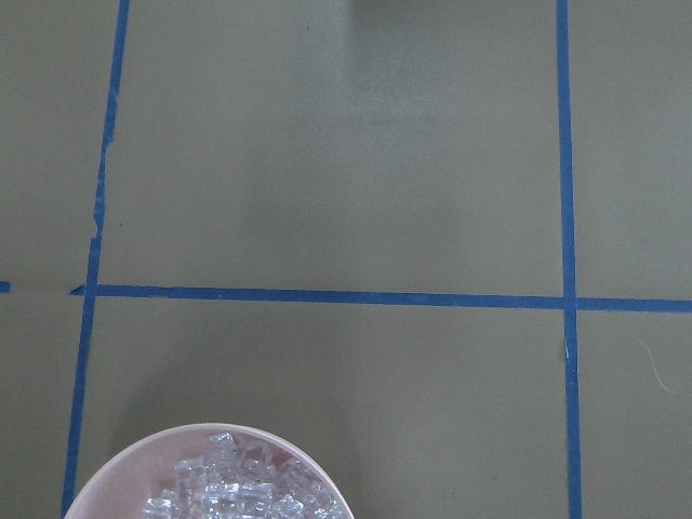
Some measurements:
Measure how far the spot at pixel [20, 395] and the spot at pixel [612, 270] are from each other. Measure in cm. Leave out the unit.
50.9
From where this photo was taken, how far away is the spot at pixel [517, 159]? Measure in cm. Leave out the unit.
43.3
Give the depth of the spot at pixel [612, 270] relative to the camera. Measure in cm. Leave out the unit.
41.6
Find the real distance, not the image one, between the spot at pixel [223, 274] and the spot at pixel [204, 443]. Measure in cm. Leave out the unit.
13.9
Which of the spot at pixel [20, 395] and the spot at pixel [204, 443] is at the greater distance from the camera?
spot at pixel [20, 395]
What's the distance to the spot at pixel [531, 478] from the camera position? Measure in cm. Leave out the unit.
39.6
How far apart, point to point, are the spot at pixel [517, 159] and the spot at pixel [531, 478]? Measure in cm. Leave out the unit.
26.3
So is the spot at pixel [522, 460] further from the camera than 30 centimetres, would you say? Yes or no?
yes
